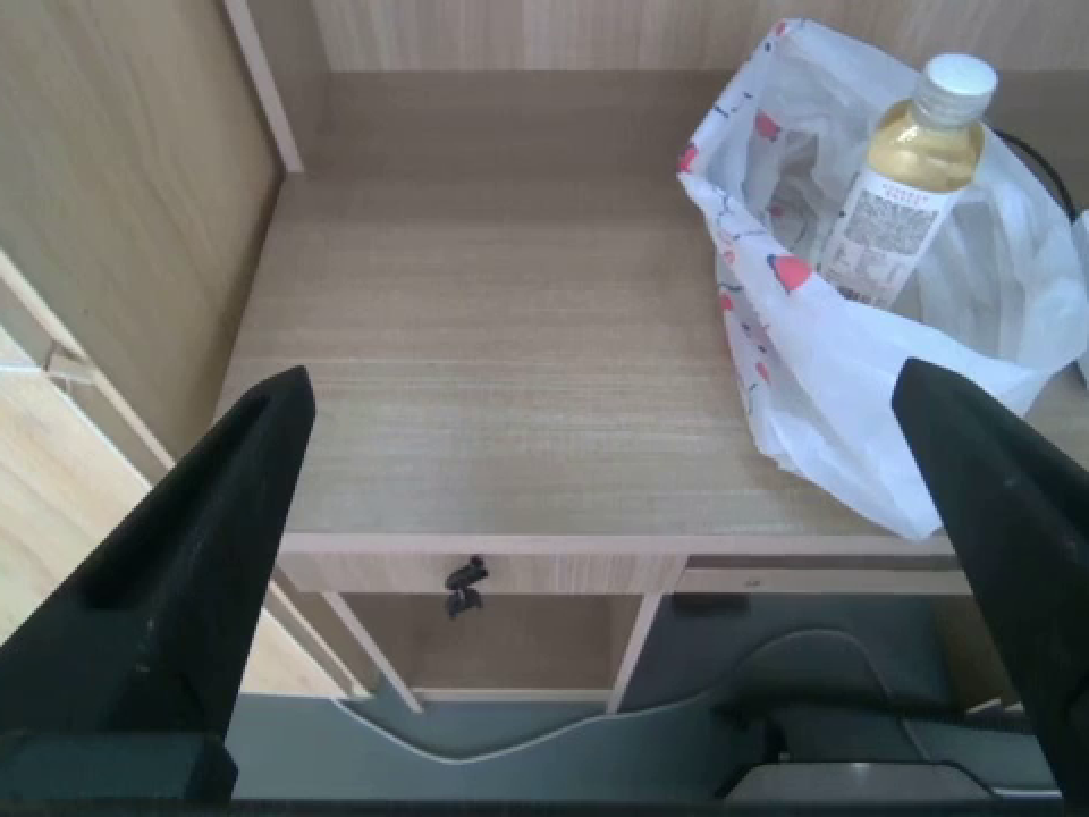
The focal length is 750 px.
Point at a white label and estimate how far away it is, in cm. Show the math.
Location: (890, 216)
Endpoints: (841, 216), (921, 253)
Size in pixels = √((921 − 841)² + (253 − 216)²) = 88 px
Real size ≈ 5.5 cm
Distance = focal length × real size / size in pixels = 750 × 5.5 / 88 = 46.9 cm
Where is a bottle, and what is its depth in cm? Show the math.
Location: (926, 146)
Endpoints: (867, 158), (957, 197)
Size in pixels = √((957 − 867)² + (197 − 158)²) = 98 px
Real size ≈ 5.5 cm
Distance = focal length × real size / size in pixels = 750 × 5.5 / 98 = 42.1 cm
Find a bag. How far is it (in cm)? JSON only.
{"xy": [770, 162], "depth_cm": 57.1}
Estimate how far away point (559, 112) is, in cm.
66.5
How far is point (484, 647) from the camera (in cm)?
100.6
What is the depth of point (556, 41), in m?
0.672
